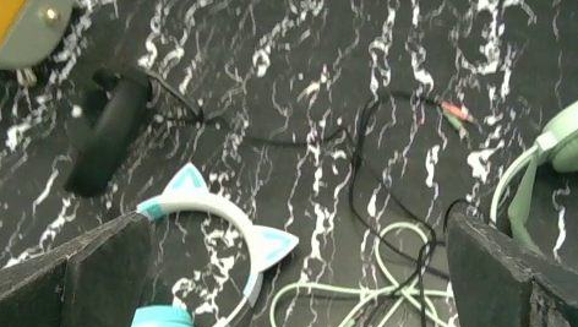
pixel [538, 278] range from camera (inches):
3.5
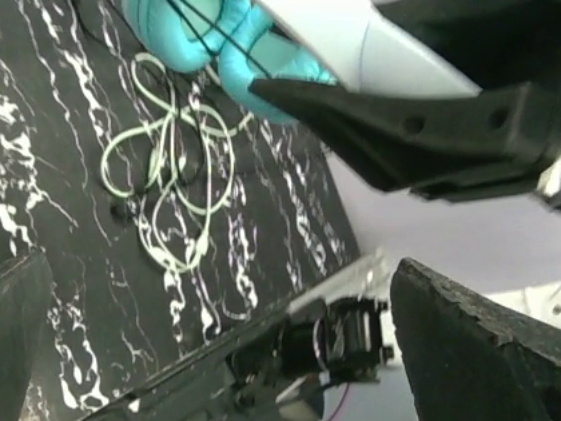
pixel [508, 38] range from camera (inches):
8.6
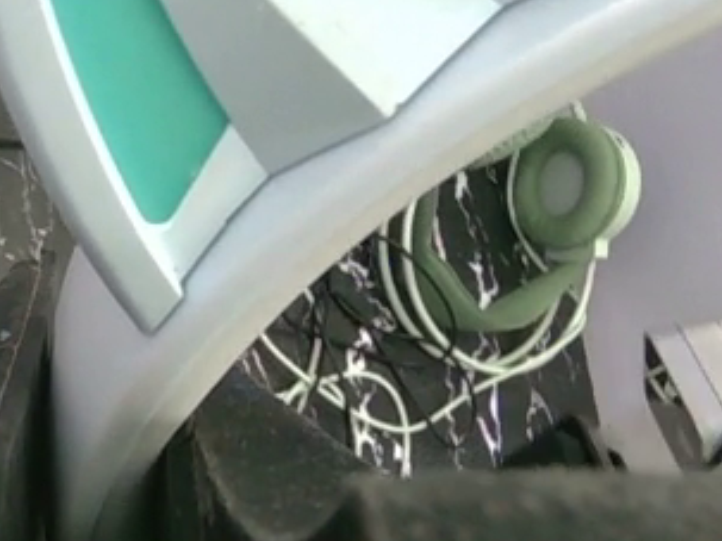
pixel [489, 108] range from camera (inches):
2.9
